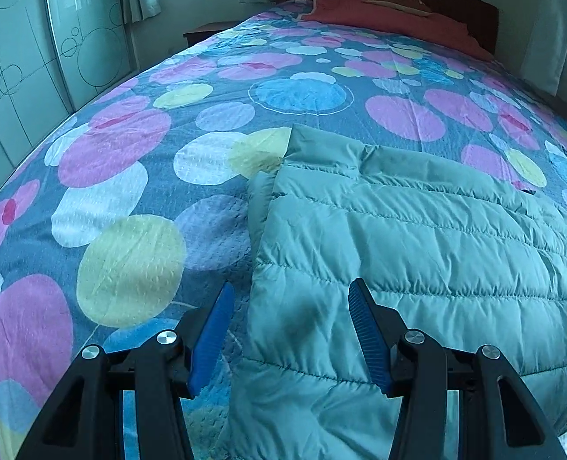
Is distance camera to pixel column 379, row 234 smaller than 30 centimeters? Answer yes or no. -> yes
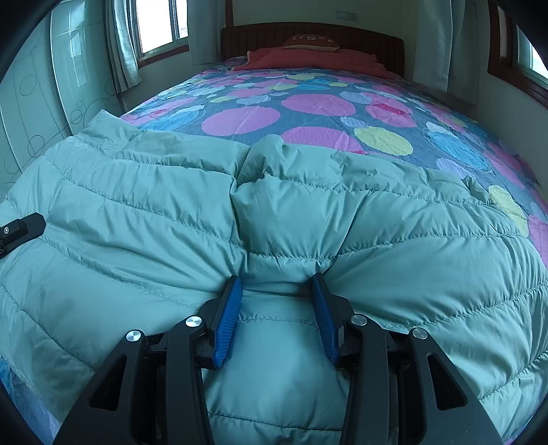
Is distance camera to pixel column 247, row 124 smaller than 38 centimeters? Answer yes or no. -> yes
